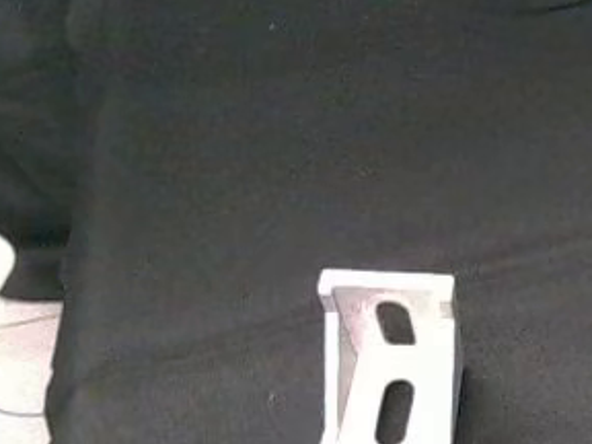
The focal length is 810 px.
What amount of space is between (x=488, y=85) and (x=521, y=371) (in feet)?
0.421

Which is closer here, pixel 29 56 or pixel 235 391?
pixel 235 391

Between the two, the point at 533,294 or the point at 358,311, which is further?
the point at 533,294

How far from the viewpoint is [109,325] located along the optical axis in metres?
0.276

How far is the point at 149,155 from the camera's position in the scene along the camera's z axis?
32.9 cm

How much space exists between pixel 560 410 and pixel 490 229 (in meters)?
0.071

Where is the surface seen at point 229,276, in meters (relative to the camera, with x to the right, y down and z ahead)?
(-0.022, 0.019, 0.277)

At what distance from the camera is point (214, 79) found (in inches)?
13.80

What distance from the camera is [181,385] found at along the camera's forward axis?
9.93 inches

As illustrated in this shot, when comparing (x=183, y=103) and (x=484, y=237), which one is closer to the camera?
(x=484, y=237)

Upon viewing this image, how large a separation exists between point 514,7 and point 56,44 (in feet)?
2.644

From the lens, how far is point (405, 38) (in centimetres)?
34.1

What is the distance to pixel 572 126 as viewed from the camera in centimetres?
28.5

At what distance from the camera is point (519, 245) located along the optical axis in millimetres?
255

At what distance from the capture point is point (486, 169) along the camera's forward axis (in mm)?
281

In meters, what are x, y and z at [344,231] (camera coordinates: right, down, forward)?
(0.017, 0.003, 0.278)

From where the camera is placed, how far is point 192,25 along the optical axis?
0.380 meters

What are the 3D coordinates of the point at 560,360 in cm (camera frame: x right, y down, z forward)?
(7.6, 4.0, 22.4)

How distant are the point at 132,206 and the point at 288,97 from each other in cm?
7.5

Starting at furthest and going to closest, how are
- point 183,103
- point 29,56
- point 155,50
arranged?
point 29,56 > point 155,50 > point 183,103

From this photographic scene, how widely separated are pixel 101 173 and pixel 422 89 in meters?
0.128

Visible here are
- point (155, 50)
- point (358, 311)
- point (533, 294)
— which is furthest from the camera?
point (155, 50)

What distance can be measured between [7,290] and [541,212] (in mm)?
1236
